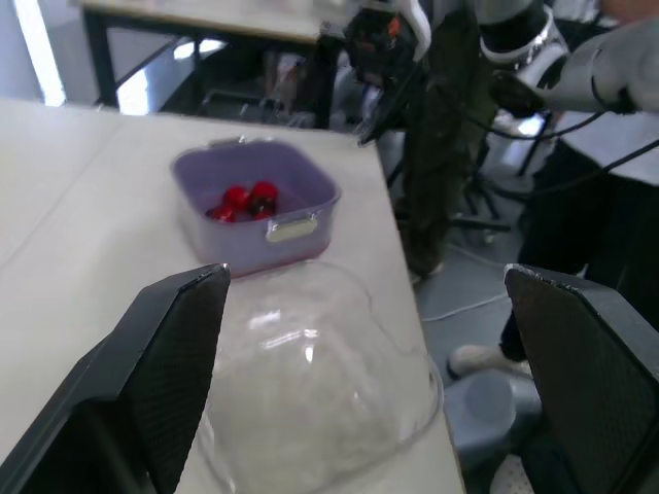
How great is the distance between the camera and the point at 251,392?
12.12 inches

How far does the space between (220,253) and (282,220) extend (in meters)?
0.064

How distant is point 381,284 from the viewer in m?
0.420

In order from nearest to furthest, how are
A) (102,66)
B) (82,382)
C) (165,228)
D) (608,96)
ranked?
(82,382) < (608,96) < (165,228) < (102,66)

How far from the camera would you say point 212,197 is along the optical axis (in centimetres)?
45.7

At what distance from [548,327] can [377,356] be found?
28.2 cm

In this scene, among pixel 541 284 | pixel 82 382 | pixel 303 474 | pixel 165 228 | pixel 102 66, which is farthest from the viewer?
pixel 102 66

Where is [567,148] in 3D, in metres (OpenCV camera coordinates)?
(0.449, -0.185, 0.766)

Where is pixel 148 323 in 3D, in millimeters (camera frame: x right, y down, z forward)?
(-30, 13, 66)

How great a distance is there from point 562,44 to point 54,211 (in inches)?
21.54

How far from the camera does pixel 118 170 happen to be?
50.4 cm

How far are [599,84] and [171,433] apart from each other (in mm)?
408

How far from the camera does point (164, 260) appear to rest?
0.397 m

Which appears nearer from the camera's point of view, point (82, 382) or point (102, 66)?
point (82, 382)

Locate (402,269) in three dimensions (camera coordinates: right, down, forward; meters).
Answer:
(0.077, 0.025, 0.444)

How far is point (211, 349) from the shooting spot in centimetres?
8.5

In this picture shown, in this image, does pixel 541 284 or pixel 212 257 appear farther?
pixel 212 257

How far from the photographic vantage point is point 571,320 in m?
0.074

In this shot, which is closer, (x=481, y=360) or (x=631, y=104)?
(x=631, y=104)

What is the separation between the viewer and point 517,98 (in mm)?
405

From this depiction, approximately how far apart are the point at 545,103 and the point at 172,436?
17.27 inches

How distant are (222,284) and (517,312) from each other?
6.9 centimetres

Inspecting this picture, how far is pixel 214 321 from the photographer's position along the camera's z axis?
8.8 cm
